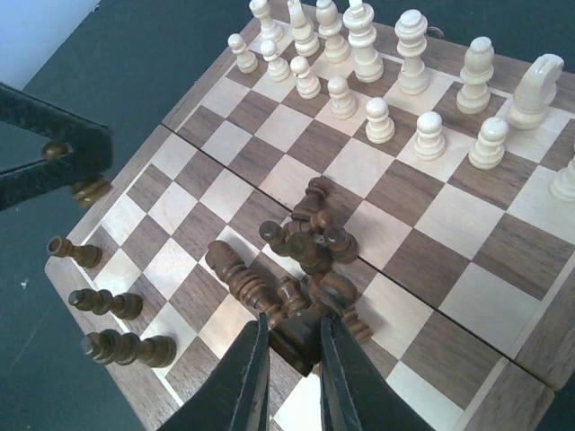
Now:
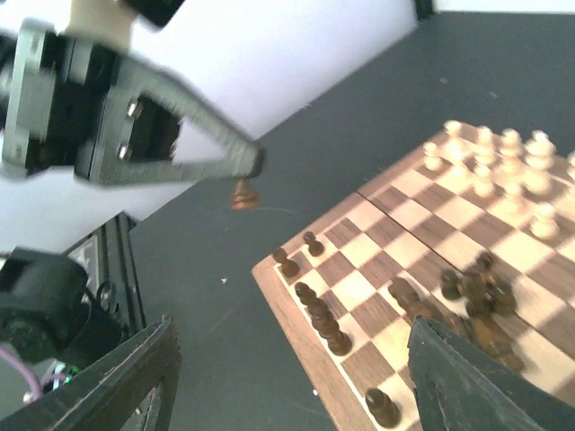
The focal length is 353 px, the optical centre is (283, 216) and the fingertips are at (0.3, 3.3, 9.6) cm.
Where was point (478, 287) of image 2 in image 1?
[304, 241]
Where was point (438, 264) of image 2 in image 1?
[266, 207]
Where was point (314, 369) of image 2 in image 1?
[135, 394]
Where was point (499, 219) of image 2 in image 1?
[330, 127]
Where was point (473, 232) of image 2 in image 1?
[303, 152]
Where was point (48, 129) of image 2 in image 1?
out of view
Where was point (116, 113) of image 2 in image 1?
out of view
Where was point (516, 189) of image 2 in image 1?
[337, 82]
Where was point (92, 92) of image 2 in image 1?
out of view
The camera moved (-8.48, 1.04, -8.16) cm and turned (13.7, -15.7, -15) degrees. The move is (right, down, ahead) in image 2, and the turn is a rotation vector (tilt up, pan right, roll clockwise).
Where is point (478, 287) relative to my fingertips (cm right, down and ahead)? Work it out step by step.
Same point in image 1: (304, 241)
Lens distortion: small
With the camera's turn undone = (304, 241) rotated by (-13.7, 15.7, 15) degrees = (388, 351)
Disparity in x = 388 − 478 = -90 px
Pixels from centre = 388 − 283 = 105 px
Depth = (focal length × move right − pixels from centre × move ahead) ÷ disparity = (353 × (-8.48) − 105 × (-8.16)) ÷ (-90) = (-2993.44 − (-856.8)) ÷ (-90) = -2136.64 ÷ (-90) = 23.7 cm
Right of the camera = (x − centre x) × depth ÷ focal length = (478 − 283) × 23.7 ÷ 353 = 13.1 cm
Down from the camera = (y − centre y) × depth ÷ focal length = (287 − 216) × 23.7 ÷ 353 = 4.8 cm
Offset = (right, down, depth) − fingertips = (13.1, 4.8, 23.7) − (0.3, 3.3, 9.6) = (12.8, 1.5, 14.1) cm
Would closing now pinch that exact spot? no
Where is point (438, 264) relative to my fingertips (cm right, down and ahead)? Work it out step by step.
Same point in image 1: (266, 207)
Lens distortion: small
With the camera's turn undone = (266, 207) rotated by (-13.7, 15.7, 15) degrees = (356, 302)
Disparity in x = 356 − 438 = -82 px
Pixels from centre = 356 − 283 = 73 px
Depth = (focal length × move right − pixels from centre × move ahead) ÷ disparity = (353 × (-8.48) − 73 × (-8.16)) ÷ (-82) = (-2993.44 − (-595.68)) ÷ (-82) = -2397.76 ÷ (-82) = 29.2 cm
Right of the camera = (x − centre x) × depth ÷ focal length = (438 − 283) × 29.2 ÷ 353 = 12.8 cm
Down from the camera = (y − centre y) × depth ÷ focal length = (264 − 216) × 29.2 ÷ 353 = 4.0 cm
Offset = (right, down, depth) − fingertips = (12.8, 4.0, 29.2) − (0.3, 3.3, 9.6) = (12.5, 0.7, 19.6) cm
Would closing now pinch that exact spot? no
